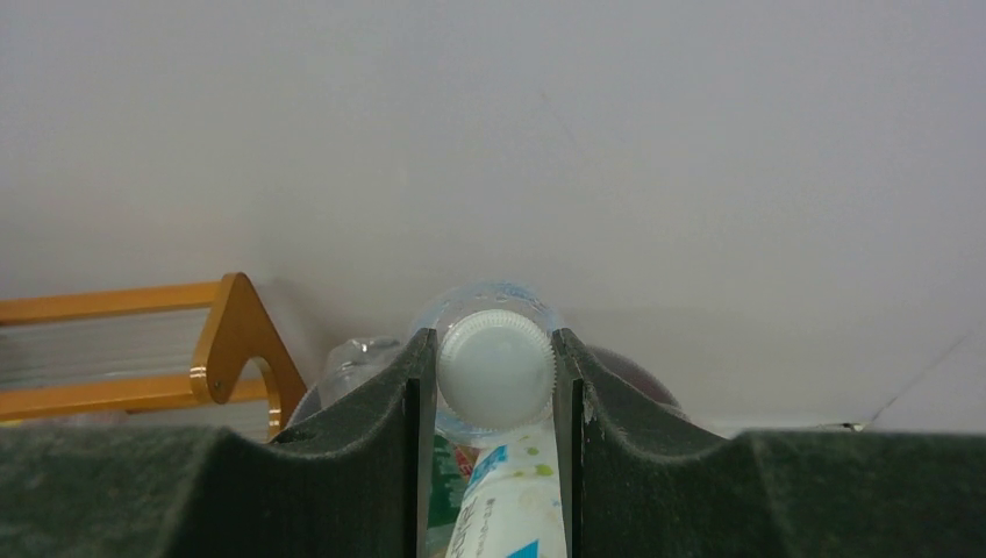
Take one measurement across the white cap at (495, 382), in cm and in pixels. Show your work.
True size ≈ 3.2 cm
Opposite edges: (495, 309), (495, 429)
Size in the image = 429 - 309 = 120 px
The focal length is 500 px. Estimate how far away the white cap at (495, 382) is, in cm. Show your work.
Distance from the camera = focal length · true size / size in the image = 500 · 3.2 / 120 = 13.3 cm
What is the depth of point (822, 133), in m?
0.320
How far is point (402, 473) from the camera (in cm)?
8.3
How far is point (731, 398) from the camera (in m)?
0.578
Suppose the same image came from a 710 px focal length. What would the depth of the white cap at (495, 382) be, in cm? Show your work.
Distance from the camera = focal length · true size / size in the image = 710 · 3.2 / 120 = 18.9 cm
